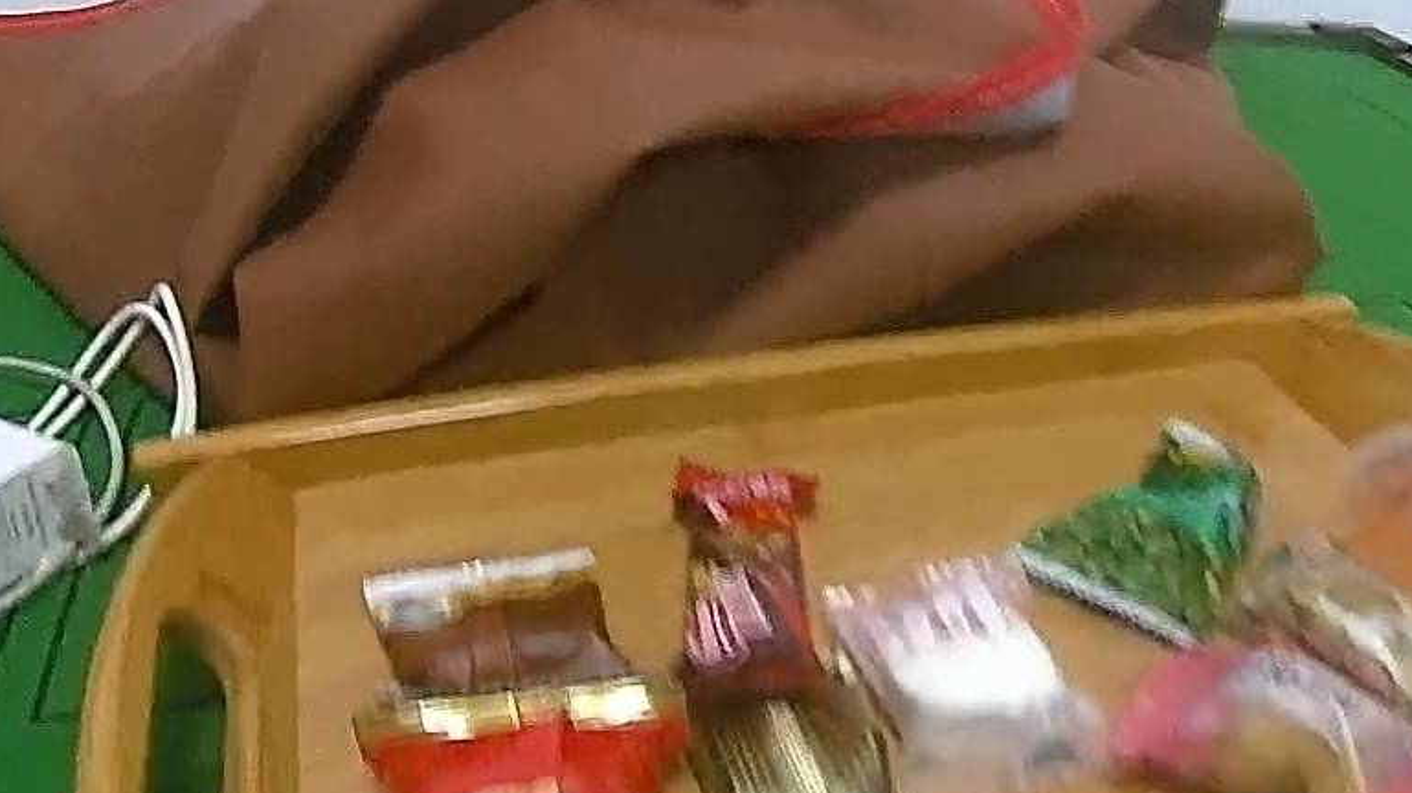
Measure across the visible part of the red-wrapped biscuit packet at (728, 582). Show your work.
Real size ~ 2.6 cm
Endpoints: (687, 583), (806, 581)
Size in pixels = sqrt((806 - 687)**2 + (583 - 581)**2) = 119 px
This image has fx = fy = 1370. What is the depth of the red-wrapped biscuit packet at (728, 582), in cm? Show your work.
Depth = focal length * real size / size in pixels = 1370 * 2.6 / 119 = 29.9 cm
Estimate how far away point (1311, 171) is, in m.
0.640
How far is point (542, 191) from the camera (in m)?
0.335
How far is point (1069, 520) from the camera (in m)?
0.328
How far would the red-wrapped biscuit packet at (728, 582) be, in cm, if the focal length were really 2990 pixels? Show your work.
Depth = focal length * real size / size in pixels = 2990 * 2.6 / 119 = 65.3 cm
